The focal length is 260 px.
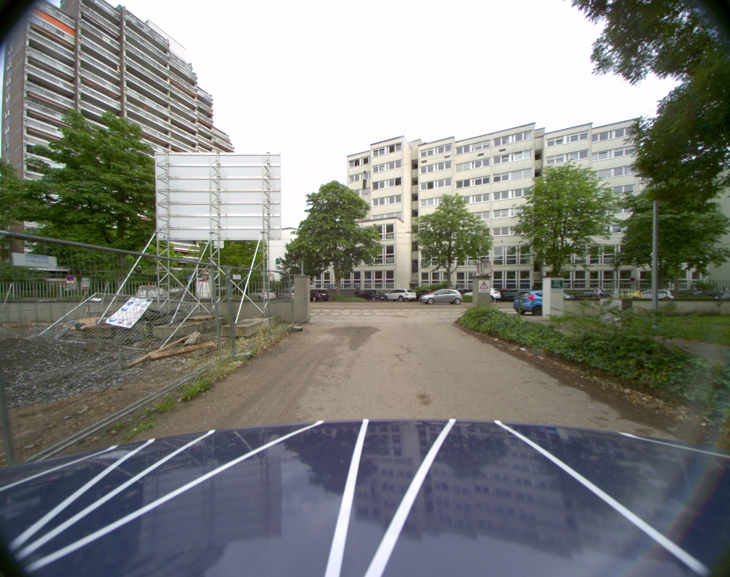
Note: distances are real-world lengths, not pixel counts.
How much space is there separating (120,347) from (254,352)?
12.6ft

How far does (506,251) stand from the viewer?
39087mm

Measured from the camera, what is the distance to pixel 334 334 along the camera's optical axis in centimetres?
888

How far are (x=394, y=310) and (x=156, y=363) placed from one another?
1433 cm

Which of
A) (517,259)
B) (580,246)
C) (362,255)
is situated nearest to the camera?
(362,255)

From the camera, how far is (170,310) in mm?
10396

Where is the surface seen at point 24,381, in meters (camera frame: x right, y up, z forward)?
(-5.68, -1.49, 4.26)

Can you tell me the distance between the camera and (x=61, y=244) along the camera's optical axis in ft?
93.1

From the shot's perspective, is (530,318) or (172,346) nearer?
(172,346)

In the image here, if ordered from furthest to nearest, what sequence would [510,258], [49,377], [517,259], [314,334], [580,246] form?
[510,258]
[517,259]
[580,246]
[314,334]
[49,377]

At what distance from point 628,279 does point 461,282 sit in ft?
77.8

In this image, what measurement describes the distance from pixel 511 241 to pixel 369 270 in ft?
71.6

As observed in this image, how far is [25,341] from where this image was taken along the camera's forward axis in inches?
312

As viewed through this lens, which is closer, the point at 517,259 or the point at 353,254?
the point at 353,254

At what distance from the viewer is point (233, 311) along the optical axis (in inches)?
412

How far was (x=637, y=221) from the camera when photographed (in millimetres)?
14358

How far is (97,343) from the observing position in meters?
7.36

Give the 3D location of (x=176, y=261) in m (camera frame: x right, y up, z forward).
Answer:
(-33.10, 5.28, 44.60)

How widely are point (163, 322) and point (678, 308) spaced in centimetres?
1934

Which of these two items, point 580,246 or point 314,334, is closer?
point 314,334

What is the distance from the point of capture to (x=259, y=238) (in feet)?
33.4

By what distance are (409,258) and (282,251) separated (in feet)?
73.4

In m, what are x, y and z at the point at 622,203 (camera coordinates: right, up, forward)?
(16.61, 5.69, 16.64)
